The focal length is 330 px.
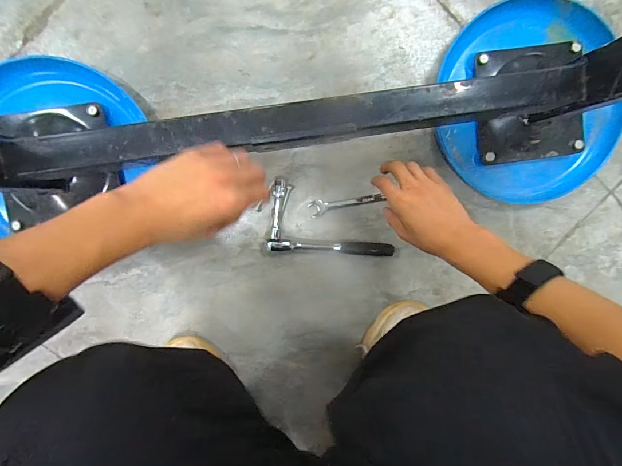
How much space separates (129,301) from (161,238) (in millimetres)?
303

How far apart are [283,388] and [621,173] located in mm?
655

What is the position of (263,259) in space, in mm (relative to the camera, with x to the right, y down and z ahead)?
(-76, 41, 525)

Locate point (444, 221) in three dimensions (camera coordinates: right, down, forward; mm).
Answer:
(149, -13, 370)

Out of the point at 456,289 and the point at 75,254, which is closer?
the point at 75,254

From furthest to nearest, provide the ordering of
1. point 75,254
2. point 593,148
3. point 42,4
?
point 593,148 > point 42,4 > point 75,254

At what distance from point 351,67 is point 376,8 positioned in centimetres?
9.1

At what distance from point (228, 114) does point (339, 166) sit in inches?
7.92

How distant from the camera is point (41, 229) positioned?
8.95 inches

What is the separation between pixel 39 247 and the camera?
21.9 centimetres

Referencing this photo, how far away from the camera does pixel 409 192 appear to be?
39.3 cm

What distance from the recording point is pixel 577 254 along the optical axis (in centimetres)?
54.5

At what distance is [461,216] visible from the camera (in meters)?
0.370

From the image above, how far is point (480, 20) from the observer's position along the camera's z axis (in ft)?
1.555

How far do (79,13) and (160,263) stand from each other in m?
0.374

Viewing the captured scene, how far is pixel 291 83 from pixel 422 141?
8.60 inches

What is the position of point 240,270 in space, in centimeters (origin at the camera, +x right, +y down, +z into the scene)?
(-11.2, 6.0, 52.4)

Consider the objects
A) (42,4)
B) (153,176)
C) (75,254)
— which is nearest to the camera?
(75,254)

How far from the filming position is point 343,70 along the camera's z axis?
494 millimetres

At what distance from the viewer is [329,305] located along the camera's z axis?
539mm

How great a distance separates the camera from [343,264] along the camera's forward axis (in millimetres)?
527

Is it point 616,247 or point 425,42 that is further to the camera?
point 616,247

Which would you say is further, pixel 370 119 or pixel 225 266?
pixel 225 266
